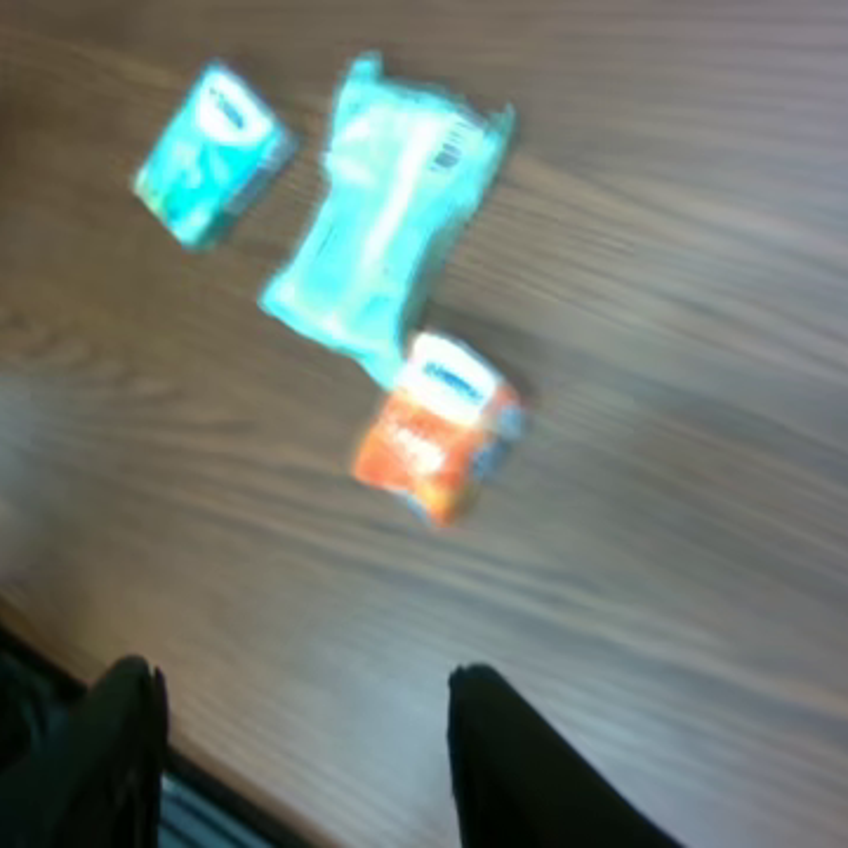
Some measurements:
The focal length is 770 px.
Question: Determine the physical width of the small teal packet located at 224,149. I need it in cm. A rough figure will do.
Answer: 7

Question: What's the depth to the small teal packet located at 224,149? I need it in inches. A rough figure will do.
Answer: 14

